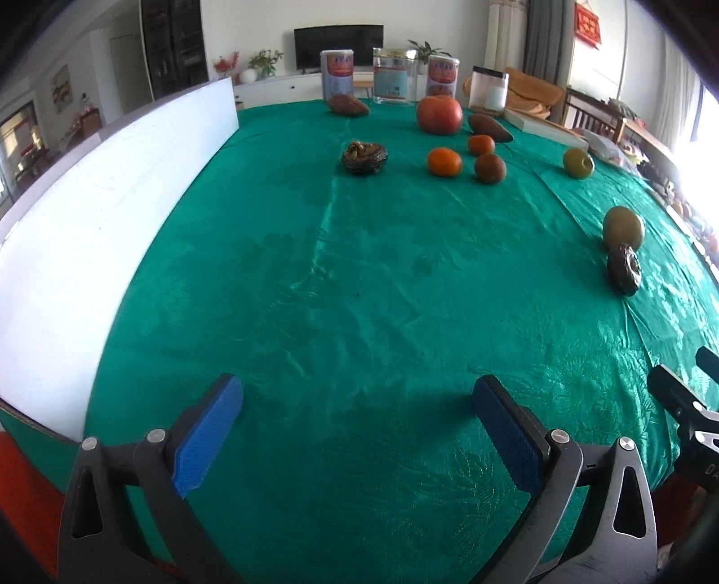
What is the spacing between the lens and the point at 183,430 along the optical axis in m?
0.067

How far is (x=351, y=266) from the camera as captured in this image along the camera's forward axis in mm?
160

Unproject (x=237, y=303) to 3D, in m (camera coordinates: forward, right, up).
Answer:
(0.143, -0.066, -0.003)

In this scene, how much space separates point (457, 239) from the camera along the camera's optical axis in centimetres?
17.7

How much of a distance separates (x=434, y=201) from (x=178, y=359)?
208 millimetres

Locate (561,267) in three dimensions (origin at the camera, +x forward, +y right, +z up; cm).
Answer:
(16.2, 15.0, 2.2)

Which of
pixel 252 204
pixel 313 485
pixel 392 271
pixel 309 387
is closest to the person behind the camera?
pixel 313 485

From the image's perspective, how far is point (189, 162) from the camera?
229 millimetres

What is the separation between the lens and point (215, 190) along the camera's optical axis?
9.07 inches

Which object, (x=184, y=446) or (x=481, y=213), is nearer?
(x=184, y=446)

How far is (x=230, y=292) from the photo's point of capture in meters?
0.148

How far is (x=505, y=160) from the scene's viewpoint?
0.925ft

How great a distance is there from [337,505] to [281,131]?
41.9cm

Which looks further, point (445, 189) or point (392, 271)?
point (445, 189)

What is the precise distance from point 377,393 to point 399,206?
142mm

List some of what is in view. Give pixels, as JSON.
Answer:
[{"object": "dark fruit", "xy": [623, 270]}, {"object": "white board", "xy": [113, 216]}]

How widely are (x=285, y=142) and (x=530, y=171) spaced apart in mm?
312

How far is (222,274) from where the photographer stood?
157 mm
